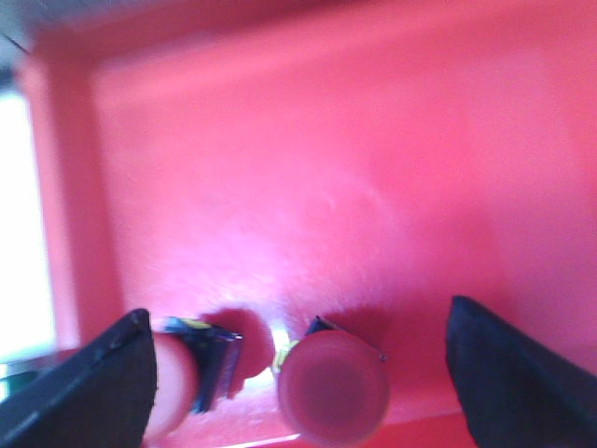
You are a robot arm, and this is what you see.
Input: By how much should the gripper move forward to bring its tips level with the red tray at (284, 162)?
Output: 150 millimetres
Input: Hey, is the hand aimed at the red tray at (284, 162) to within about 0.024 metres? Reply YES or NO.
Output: YES
